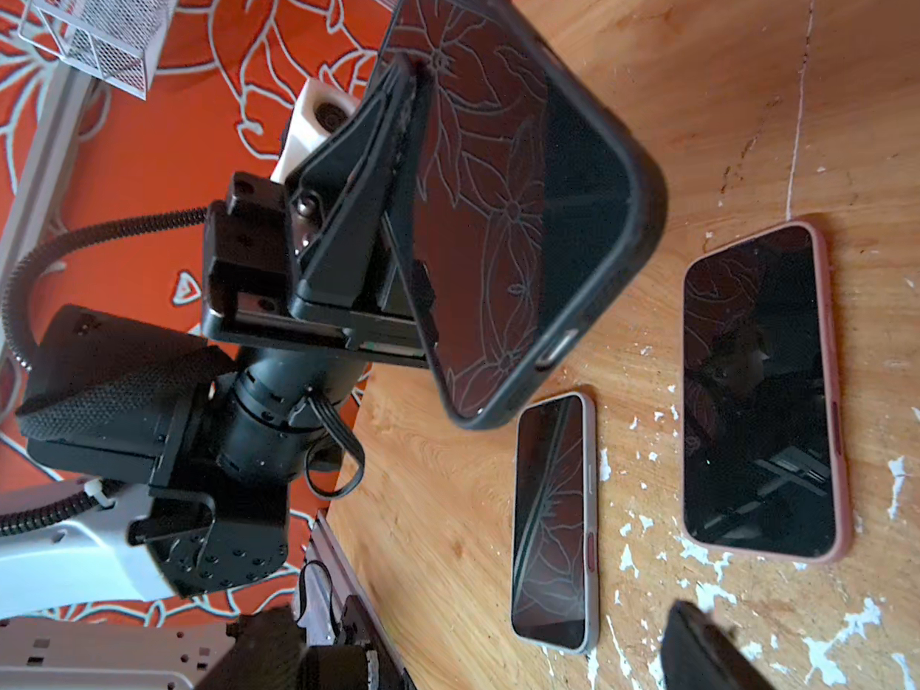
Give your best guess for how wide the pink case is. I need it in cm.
7.1 centimetres

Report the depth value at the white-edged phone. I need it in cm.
33.1 centimetres

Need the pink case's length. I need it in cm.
14.8 centimetres

